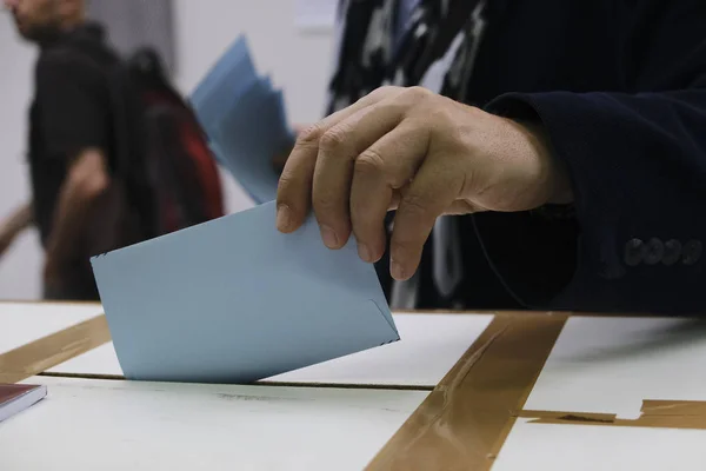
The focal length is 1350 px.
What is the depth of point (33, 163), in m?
3.116
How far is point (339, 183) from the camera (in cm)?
103.7
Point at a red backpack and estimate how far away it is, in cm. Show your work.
Location: (162, 152)
Endpoints: (137, 53), (184, 227)
Size in pixels = √((184 - 137)² + (227 - 53)²) = 180 px
Actual size ≈ 40.0 cm
Depth = focal length · actual size / size in pixels = 1350 · 40.0 / 180 = 300.0 cm
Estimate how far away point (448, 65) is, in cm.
158.6
